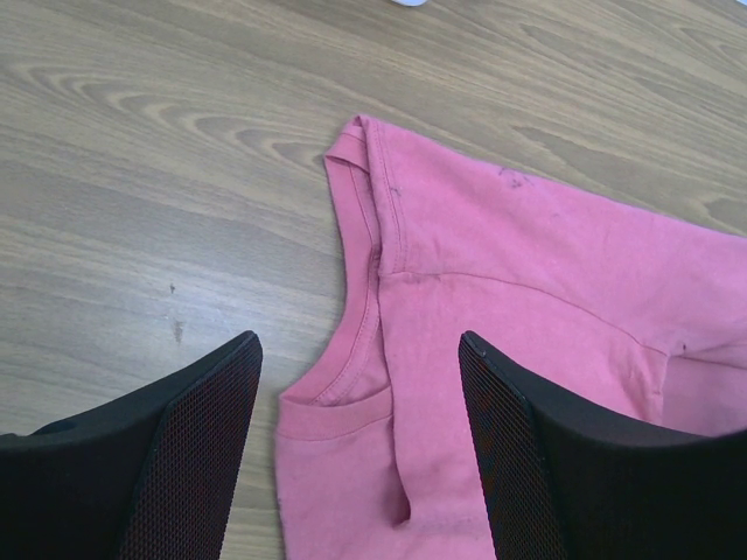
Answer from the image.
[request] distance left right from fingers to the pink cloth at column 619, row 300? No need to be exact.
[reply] 190 mm right
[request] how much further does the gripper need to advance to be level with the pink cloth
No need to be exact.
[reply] 127 mm
